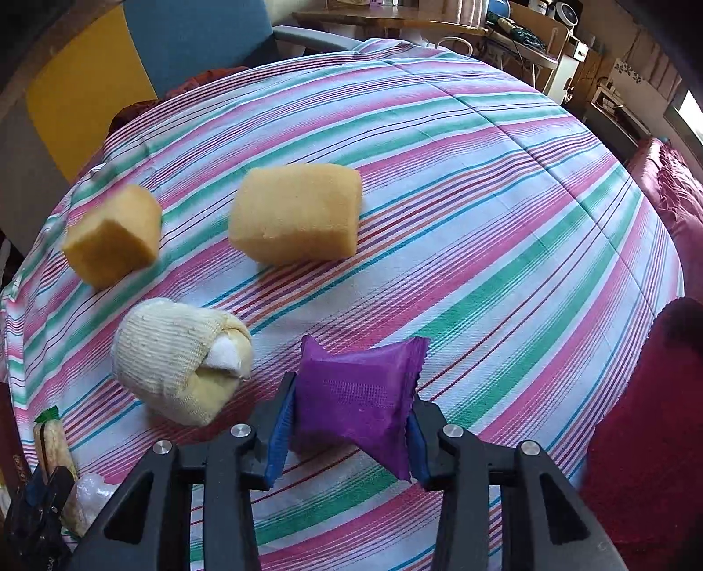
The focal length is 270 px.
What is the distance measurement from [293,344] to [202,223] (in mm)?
116

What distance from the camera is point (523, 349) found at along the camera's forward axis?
0.127 meters

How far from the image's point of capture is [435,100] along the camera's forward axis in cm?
22.1

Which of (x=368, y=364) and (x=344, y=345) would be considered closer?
(x=368, y=364)

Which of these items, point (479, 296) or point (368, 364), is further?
point (479, 296)

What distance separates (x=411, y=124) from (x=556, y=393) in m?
0.241

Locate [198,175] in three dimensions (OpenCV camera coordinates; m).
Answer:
(-0.127, -0.114, 0.189)

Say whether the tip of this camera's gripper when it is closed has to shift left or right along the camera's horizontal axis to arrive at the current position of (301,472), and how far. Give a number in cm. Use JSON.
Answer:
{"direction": "left", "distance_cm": 2.3}

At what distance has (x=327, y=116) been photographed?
20.9cm

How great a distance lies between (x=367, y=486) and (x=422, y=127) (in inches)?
10.68

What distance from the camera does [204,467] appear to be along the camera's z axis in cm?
6.2

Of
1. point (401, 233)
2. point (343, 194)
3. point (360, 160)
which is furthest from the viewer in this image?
point (360, 160)

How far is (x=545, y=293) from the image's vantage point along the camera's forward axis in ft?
0.455

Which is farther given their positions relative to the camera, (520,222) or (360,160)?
(360,160)

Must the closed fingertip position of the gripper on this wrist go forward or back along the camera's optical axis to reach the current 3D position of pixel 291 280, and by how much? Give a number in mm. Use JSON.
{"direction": "forward", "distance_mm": 21}

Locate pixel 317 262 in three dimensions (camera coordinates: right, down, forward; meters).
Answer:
(-0.016, -0.026, 0.154)

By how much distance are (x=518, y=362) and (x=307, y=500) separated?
13.2cm

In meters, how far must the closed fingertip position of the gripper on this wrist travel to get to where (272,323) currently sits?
0.050

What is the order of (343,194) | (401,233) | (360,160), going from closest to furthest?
(343,194) < (401,233) < (360,160)

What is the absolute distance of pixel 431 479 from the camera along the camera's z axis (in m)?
0.062

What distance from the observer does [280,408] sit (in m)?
0.089

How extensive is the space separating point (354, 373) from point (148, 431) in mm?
134

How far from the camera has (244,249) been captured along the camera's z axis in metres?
0.129

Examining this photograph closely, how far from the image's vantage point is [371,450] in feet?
0.292

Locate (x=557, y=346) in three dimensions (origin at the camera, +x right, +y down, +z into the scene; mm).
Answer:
(128, 24, 125)

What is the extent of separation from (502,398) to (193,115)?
397mm

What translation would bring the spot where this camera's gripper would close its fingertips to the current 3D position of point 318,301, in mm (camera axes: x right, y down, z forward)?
(-16, -39, 15)
